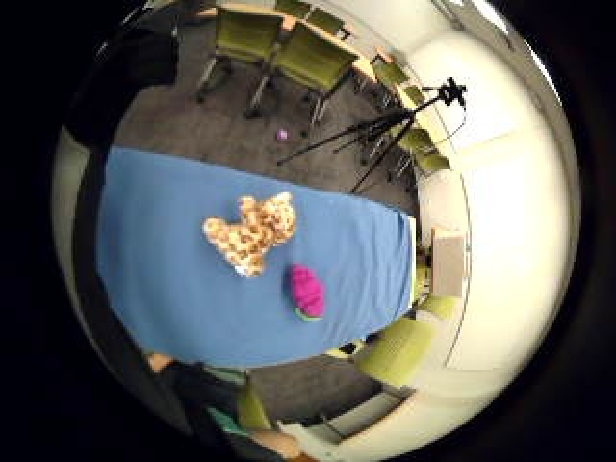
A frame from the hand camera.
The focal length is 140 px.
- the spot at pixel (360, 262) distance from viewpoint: 41.0 cm.
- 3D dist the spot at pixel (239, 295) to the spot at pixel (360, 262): 33.0 cm.
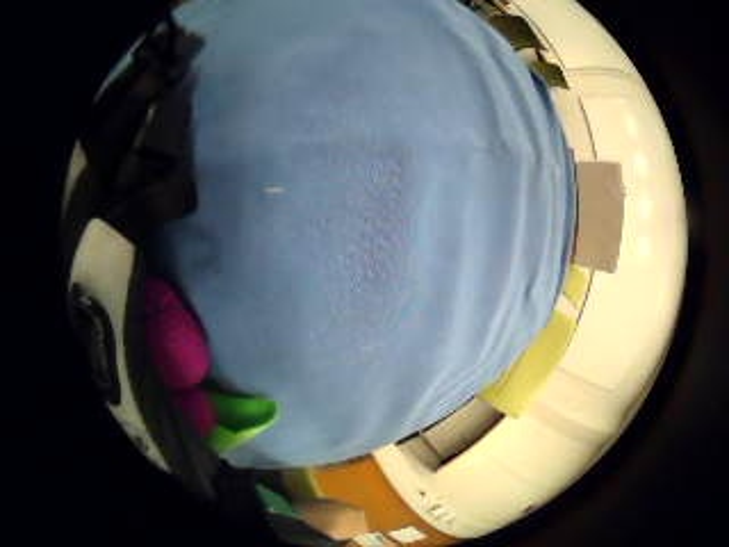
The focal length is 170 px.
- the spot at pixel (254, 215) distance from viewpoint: 4.2 cm.
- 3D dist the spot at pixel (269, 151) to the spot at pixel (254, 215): 1.9 cm.
